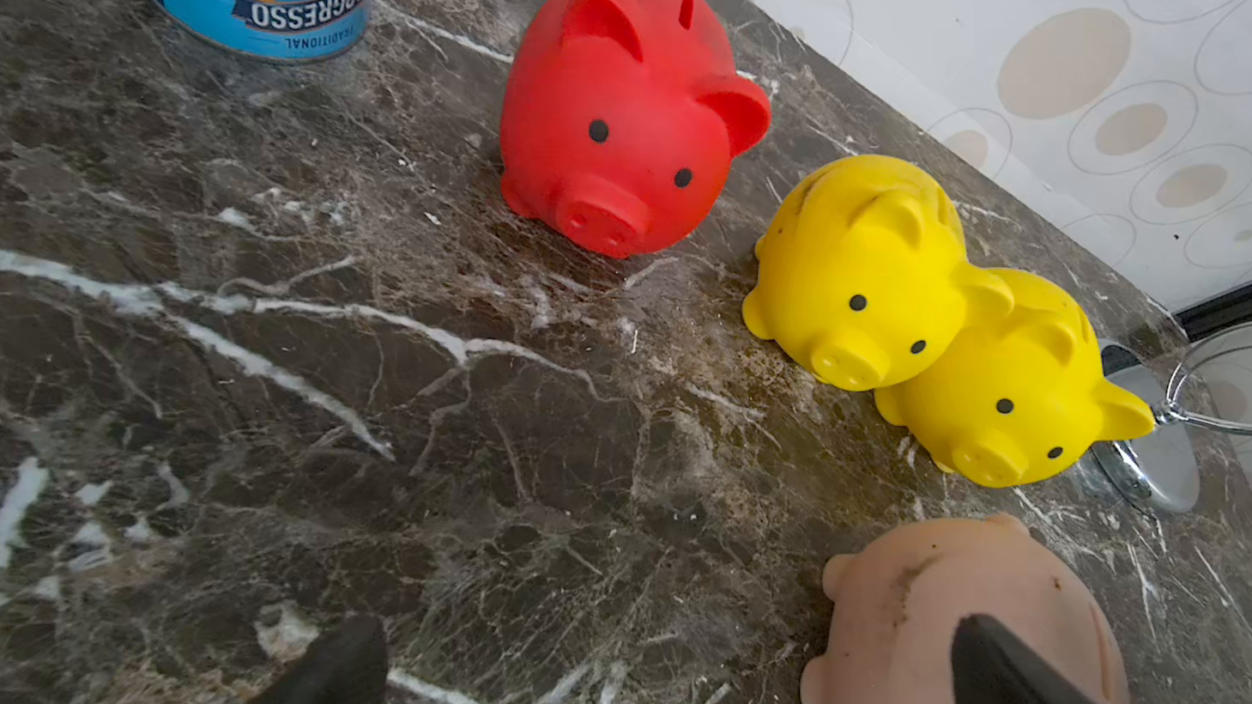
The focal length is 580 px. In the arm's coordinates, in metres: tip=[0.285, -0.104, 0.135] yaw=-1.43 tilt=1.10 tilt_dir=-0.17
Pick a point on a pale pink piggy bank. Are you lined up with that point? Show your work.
Pale pink piggy bank: pixel (937, 572)
Where the gripper would land if lowered straight down: (467, 674)
Offset right in the image ~ 0.148 m
Offset up in the image ~ 0.030 m
Image right, in the arm's axes = (cos(yaw), sin(yaw)) = (cos(-1.43), sin(-1.43)) = (0.140, -0.990)
Image up, in the arm's axes = (-sin(yaw), cos(yaw)) = (0.990, 0.140)
Move = offset right * image right + offset up * image up = 0.148 * (0.140, -0.990) + 0.030 * (0.990, 0.140) = (0.050, -0.142) m
Target = tip + move = (0.285, -0.104) + (0.050, -0.142) = (0.335, -0.246) m
Distance to move = sqrt(0.050**2 + (-0.142)**2) = 0.151 m
Lined up (within 0.02 m)? 0.151 >= 0.02, so no
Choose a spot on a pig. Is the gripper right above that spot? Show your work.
Pig: pixel (868, 289)
Where the gripper would land if lowered straight down: (467, 674)
Offset right in the image ~ 0.131 m
Offset up in the image ~ 0.137 m
Image right, in the arm's axes = (cos(yaw), sin(yaw)) = (cos(-1.43), sin(-1.43)) = (0.140, -0.990)
Image up, in the arm's axes = (-sin(yaw), cos(yaw)) = (0.990, 0.140)
Move = offset right * image right + offset up * image up = 0.131 * (0.140, -0.990) + 0.137 * (0.990, 0.140) = (0.154, -0.111) m
Target = tip + move = (0.285, -0.104) + (0.154, -0.111) = (0.439, -0.215) m
Distance to move = sqrt(0.154**2 + (-0.111)**2) = 0.190 m
Lined up (within 0.02 m)? 0.190 >= 0.02, so no
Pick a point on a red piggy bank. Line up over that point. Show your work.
Red piggy bank: pixel (633, 111)
Where the gripper would land if lowered straight down: (467, 674)
Offset right in the image ~ 0.007 m
Offset up in the image ~ 0.162 m
Image right, in the arm's axes = (cos(yaw), sin(yaw)) = (cos(-1.43), sin(-1.43)) = (0.140, -0.990)
Image up, in the arm's axes = (-sin(yaw), cos(yaw)) = (0.990, 0.140)
Move = offset right * image right + offset up * image up = 0.007 * (0.140, -0.990) + 0.162 * (0.990, 0.140) = (0.161, 0.016) m
Target = tip + move = (0.285, -0.104) + (0.161, 0.016) = (0.446, -0.088) m
Distance to move = sqrt(0.161**2 + 0.016**2) = 0.162 m
Lined up before moving (within 0.02 m)? 0.162 >= 0.02, so no
